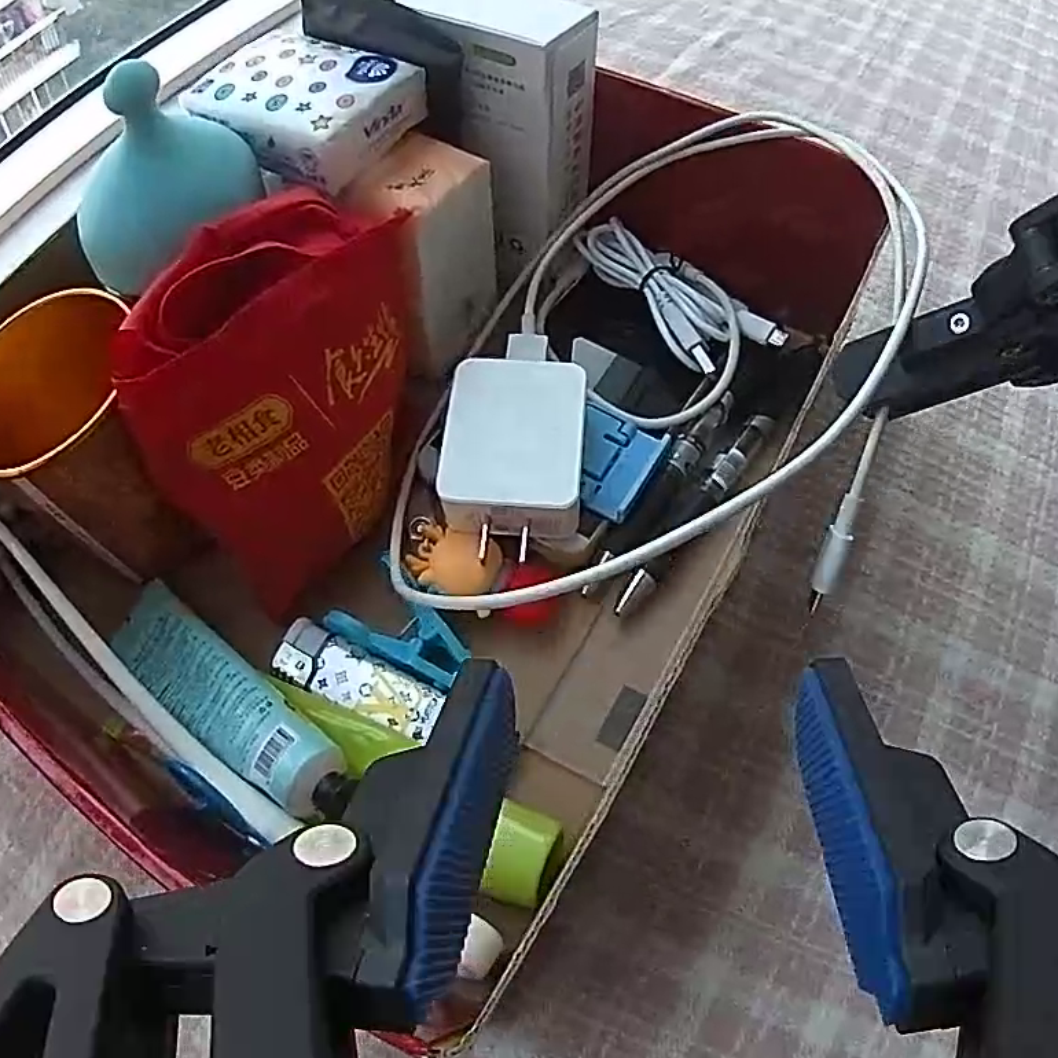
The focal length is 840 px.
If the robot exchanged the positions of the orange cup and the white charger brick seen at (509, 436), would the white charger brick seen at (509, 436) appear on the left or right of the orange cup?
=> Left
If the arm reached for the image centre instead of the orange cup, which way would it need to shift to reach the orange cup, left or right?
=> Left
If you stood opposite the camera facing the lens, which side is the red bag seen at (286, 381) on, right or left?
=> Right
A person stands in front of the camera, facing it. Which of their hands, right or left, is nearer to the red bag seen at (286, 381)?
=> Right
